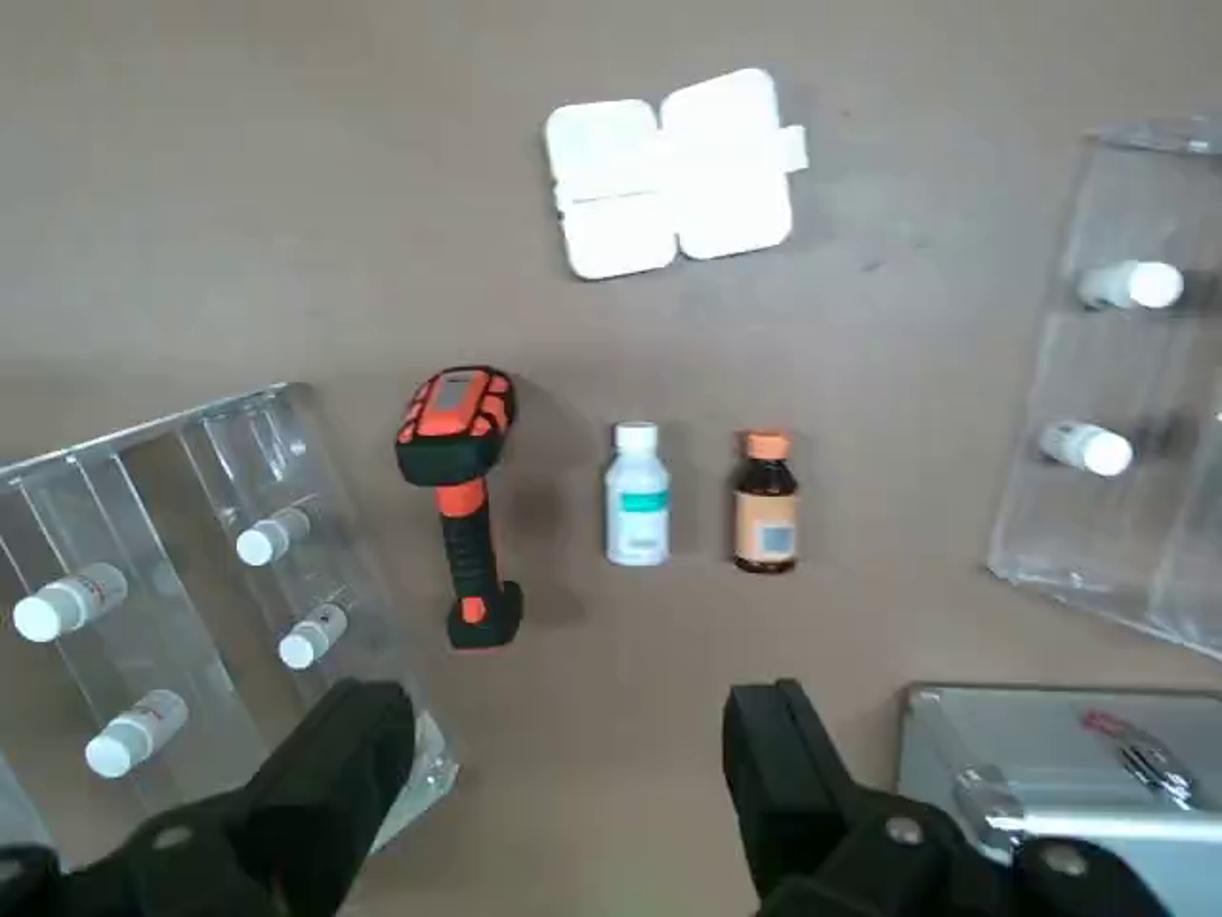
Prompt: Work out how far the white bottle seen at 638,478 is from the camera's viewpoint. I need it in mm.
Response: 516 millimeters

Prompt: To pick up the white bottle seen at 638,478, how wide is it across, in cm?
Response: 4.5 centimeters

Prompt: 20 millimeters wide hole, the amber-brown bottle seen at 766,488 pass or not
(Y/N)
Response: N

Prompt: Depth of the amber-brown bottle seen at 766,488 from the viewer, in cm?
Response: 51.4 centimeters

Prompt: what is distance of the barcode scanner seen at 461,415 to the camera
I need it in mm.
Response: 478 millimeters

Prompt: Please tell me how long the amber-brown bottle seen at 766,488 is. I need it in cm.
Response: 10.0 centimeters

